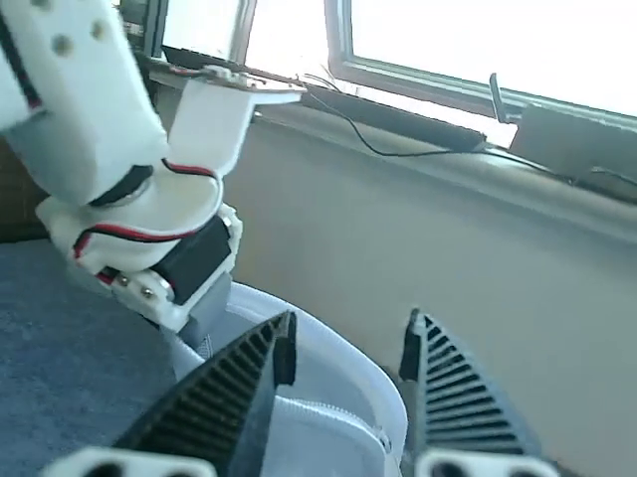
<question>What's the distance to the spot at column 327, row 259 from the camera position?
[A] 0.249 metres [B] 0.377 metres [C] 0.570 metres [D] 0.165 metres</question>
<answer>[C] 0.570 metres</answer>
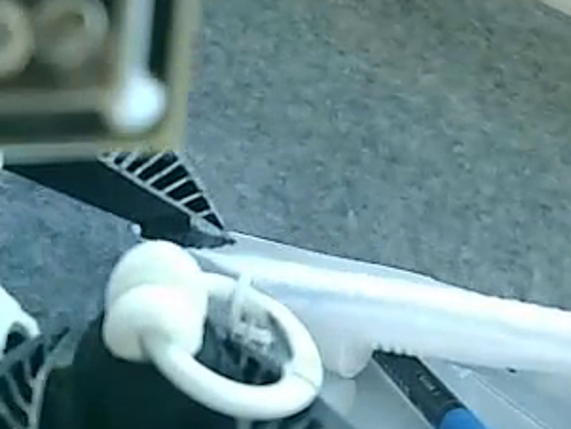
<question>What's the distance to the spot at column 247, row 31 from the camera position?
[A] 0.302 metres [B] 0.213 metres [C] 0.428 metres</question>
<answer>[C] 0.428 metres</answer>
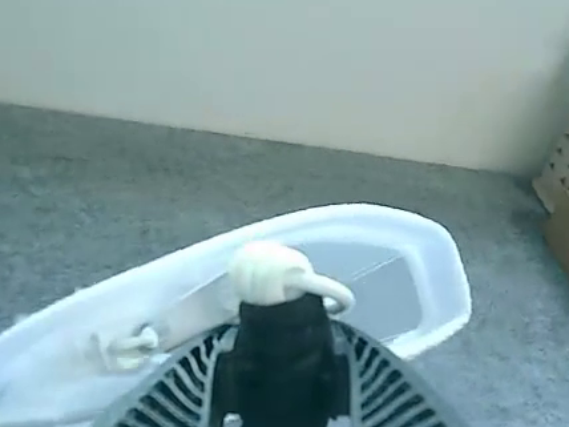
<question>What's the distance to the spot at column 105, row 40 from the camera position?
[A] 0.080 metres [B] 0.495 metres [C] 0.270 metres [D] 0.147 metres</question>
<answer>[B] 0.495 metres</answer>
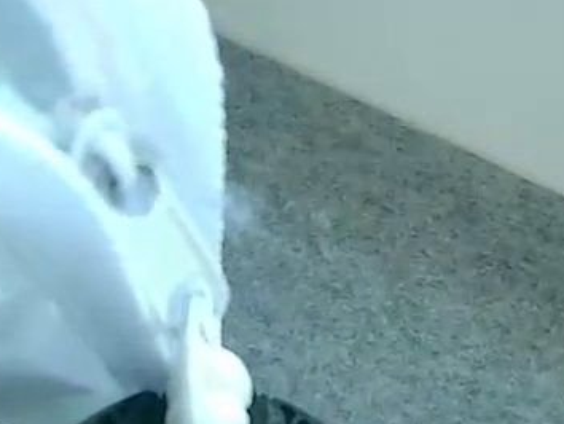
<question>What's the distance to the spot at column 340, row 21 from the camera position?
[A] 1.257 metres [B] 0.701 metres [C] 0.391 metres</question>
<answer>[C] 0.391 metres</answer>
